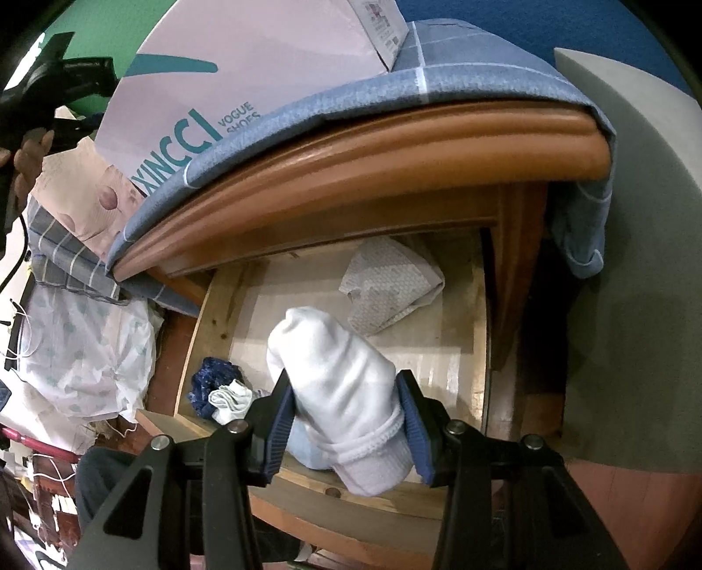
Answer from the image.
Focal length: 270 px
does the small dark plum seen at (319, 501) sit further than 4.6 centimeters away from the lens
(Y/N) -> I don't see the small dark plum anywhere in the frame.
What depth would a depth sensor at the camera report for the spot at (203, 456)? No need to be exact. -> Along the camera's viewing axis, the spot at (203, 456) is 6 centimeters out.
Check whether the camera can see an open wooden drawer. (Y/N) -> Y
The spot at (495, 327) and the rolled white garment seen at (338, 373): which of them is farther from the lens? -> Of the spot at (495, 327) and the rolled white garment seen at (338, 373), the more distant from the viewpoint is the spot at (495, 327).
